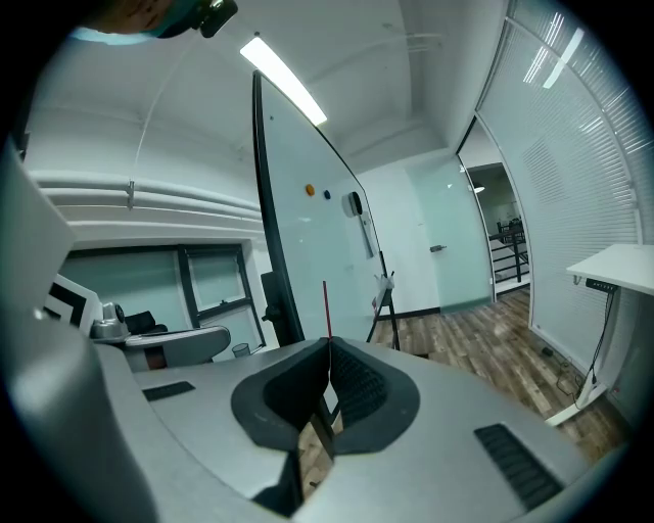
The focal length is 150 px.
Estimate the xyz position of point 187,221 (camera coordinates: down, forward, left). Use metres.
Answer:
(-0.471, 1.367, 1.614)

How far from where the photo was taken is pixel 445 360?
1.123 m

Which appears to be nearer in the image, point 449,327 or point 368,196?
point 449,327

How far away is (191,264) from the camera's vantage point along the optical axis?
159.9cm

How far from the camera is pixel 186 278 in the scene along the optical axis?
1.500 metres

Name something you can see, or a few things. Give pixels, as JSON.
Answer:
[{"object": "orange magnet", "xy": [308, 188]}, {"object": "blue magnet", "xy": [327, 193]}]

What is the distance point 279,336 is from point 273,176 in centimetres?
27.6

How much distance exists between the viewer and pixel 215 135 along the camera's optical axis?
5.234 feet

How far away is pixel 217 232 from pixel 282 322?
2113mm

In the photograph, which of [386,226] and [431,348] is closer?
[431,348]

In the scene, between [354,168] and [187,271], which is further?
[354,168]

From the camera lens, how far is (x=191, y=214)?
1371 millimetres

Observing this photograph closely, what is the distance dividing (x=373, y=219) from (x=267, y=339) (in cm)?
258.3

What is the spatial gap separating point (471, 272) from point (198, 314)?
376.7 cm

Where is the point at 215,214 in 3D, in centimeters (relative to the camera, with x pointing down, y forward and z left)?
(-56.9, 153.3, 133.8)

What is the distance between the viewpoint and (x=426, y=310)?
84.09 inches

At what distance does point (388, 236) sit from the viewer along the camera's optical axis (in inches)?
90.69

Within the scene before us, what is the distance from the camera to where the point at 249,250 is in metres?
2.188
